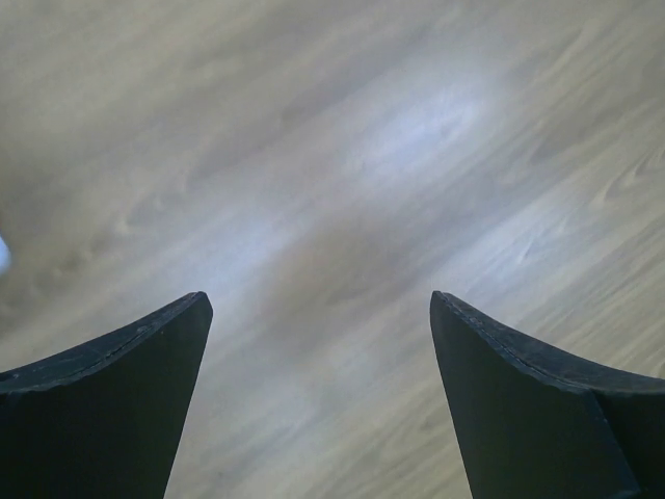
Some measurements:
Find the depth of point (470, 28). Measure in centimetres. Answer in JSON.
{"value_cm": 34.3}

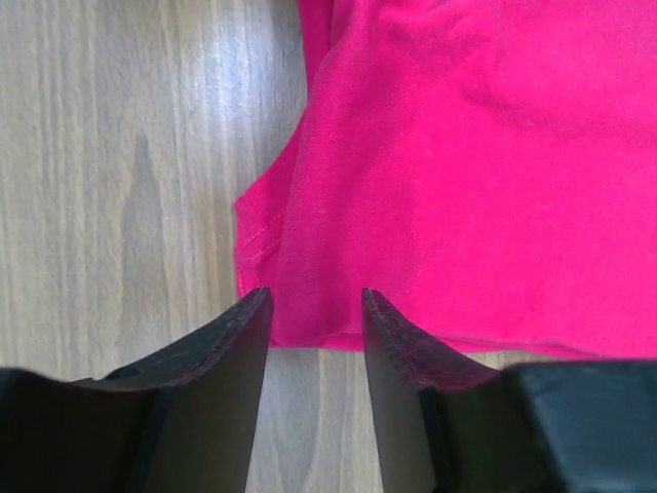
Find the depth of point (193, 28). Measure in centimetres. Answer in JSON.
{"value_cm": 16.8}

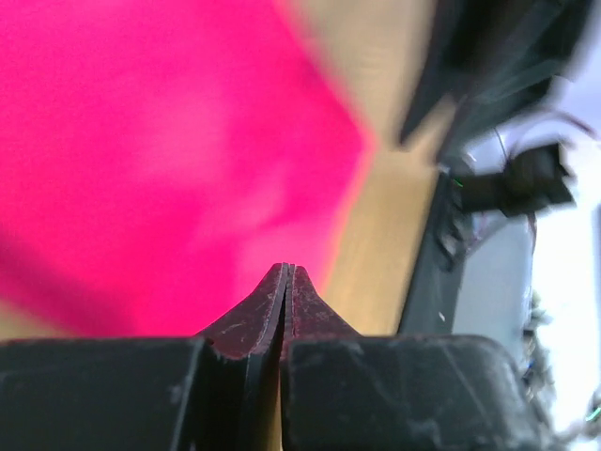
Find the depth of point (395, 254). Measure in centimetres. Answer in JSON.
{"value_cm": 40.2}

